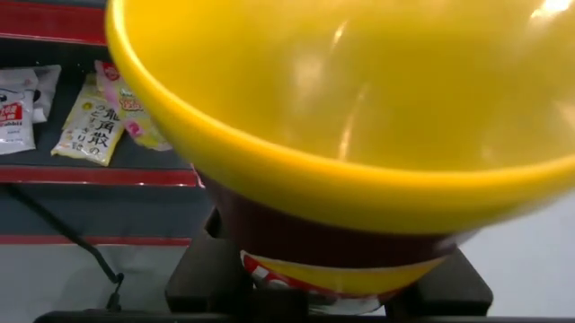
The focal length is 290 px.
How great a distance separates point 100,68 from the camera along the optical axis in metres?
0.60

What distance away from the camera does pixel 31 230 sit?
39.09 inches

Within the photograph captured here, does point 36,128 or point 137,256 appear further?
point 137,256

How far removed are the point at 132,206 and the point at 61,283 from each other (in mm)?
339

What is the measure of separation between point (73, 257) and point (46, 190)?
25.6cm

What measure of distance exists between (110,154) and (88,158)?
48 millimetres

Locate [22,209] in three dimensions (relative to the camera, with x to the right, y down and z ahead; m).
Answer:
(-0.909, 0.161, 1.014)

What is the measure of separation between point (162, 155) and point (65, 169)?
0.22 metres

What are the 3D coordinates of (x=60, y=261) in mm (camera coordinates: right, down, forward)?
(-793, 347, 1034)

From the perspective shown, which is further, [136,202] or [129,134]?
[136,202]

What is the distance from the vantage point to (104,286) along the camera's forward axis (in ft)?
3.35

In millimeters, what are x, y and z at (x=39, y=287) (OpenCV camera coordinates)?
(-838, 423, 1001)

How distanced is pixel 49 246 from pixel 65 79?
2.060 ft

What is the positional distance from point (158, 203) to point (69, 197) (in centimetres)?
30.8

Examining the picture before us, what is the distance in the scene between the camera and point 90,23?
347 mm

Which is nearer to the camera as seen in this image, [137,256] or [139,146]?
[139,146]

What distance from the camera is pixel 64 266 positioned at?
3.382 feet

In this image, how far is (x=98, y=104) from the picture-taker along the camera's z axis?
0.74 metres

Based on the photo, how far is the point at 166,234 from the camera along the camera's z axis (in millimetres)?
1030

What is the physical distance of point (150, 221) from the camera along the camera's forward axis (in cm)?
104.2

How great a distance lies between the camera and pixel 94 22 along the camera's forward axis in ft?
1.14
